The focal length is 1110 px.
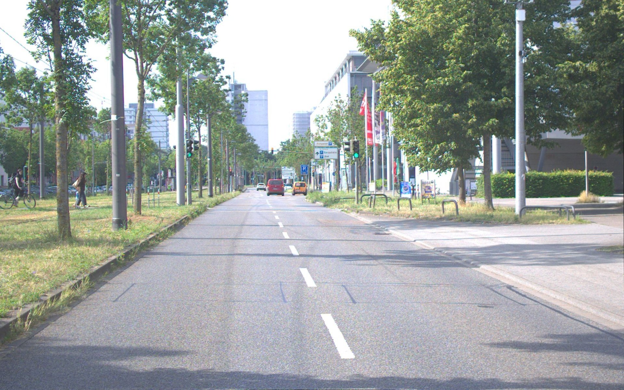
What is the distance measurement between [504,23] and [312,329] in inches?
1135

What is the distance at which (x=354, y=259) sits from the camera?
2006cm

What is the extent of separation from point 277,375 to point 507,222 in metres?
25.1

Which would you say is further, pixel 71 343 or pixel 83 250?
pixel 83 250

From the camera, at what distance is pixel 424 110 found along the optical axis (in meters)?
39.9

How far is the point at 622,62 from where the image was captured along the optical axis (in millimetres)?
42643

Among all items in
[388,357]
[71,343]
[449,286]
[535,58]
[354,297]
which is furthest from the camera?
[535,58]

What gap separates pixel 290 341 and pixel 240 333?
0.71 m

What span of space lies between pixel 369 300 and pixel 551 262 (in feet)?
21.7

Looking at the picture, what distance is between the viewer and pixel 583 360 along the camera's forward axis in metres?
9.44

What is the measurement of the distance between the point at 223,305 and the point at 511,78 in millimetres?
27881

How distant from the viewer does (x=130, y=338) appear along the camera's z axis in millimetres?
10331

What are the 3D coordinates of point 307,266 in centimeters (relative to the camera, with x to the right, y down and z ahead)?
(-4, 125, 1869)

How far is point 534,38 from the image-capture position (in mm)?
39851

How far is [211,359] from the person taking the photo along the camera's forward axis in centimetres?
924

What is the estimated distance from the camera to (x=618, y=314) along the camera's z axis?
40.7ft

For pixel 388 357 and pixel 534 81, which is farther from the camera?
pixel 534 81

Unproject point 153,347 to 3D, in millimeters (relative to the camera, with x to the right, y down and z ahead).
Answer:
(-1374, 1366, 9772)

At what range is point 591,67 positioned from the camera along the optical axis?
151 ft

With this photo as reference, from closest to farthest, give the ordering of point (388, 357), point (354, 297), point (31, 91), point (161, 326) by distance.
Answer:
point (388, 357)
point (161, 326)
point (354, 297)
point (31, 91)

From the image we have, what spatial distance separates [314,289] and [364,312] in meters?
2.33

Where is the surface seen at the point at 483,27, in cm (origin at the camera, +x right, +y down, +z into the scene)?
(586, -550, 3763)

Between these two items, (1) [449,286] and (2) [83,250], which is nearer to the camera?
(1) [449,286]
